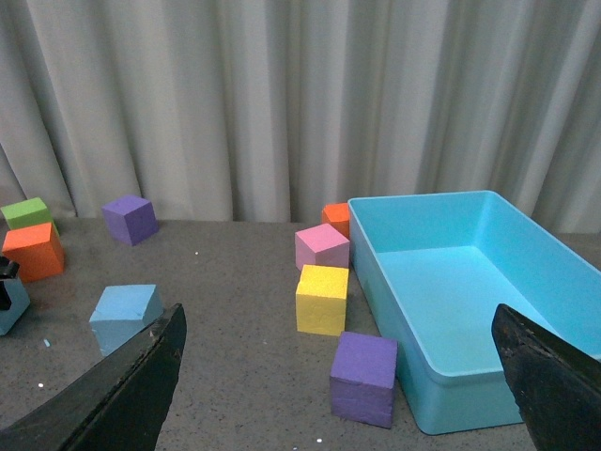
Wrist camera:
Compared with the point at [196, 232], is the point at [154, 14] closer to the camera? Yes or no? Yes.
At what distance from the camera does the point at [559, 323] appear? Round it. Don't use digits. Forty-six centimetres.
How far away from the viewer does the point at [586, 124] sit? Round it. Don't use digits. Sixty-three centimetres.
